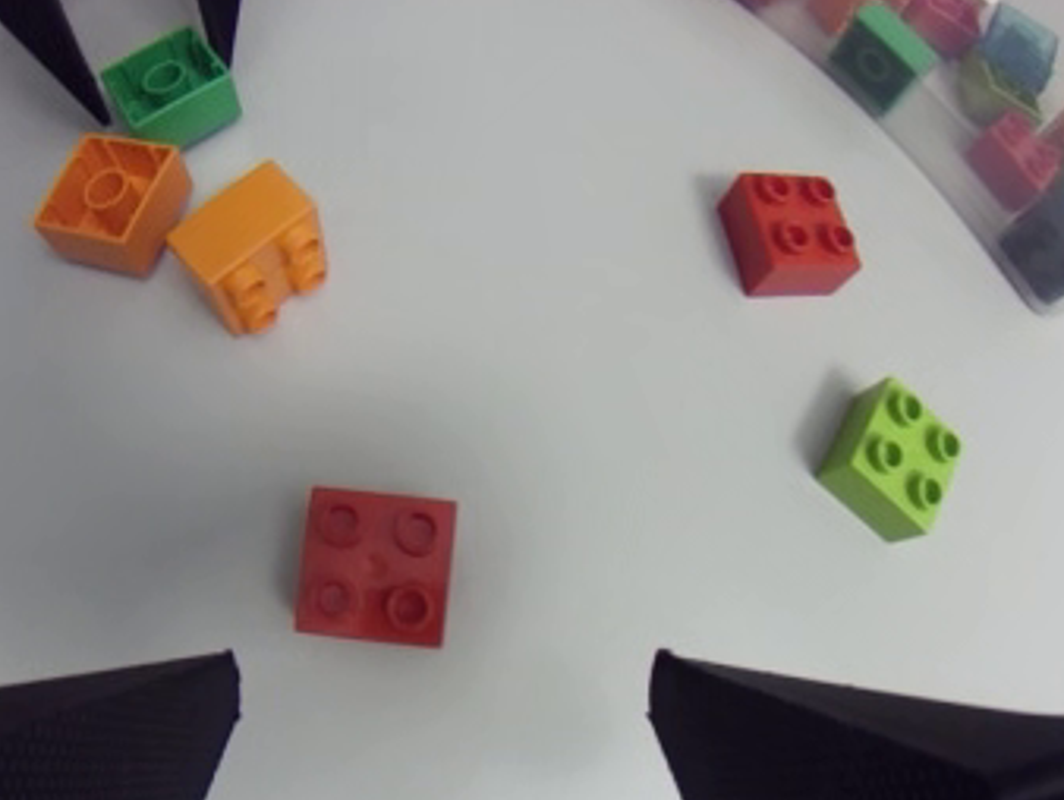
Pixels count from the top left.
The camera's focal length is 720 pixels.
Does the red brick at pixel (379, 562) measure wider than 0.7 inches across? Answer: yep
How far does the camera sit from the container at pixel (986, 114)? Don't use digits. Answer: six inches
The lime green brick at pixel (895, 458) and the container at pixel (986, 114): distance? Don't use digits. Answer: five inches
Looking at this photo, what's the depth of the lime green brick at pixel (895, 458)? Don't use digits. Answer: six inches
